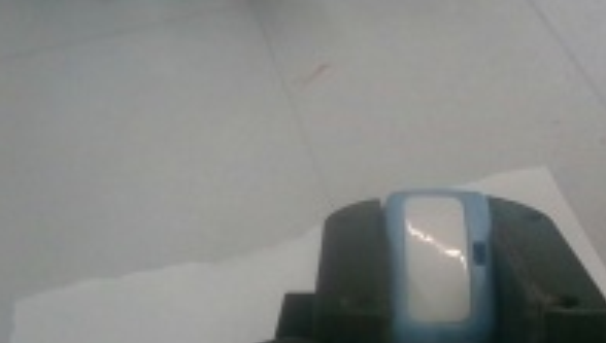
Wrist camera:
- Could you estimate how far the blue bottle at [434, 298] is from the camera?
- 85 mm
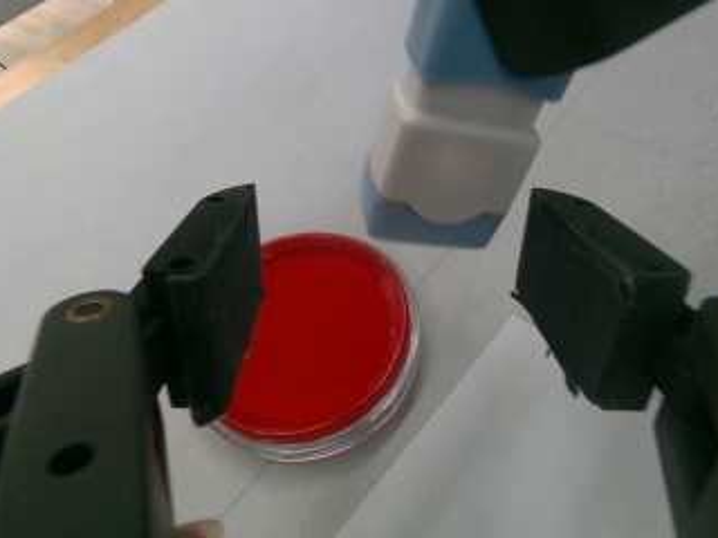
- Could you estimate how far the red dish at [321, 337] is from the camera?
- 159 mm
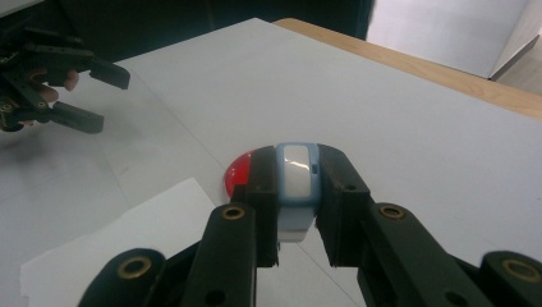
- Could you estimate how far the surface at [393, 156] is from the camera?
- 277 mm
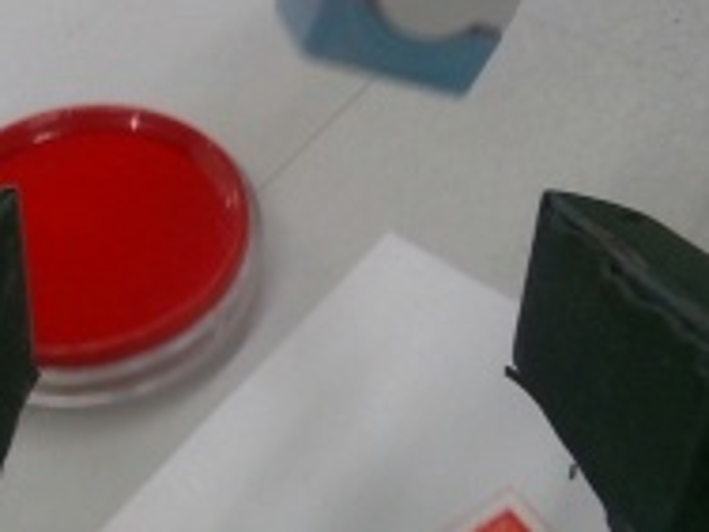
- Could you estimate how far the surface at [28, 141] is from the camera?
- 193 mm
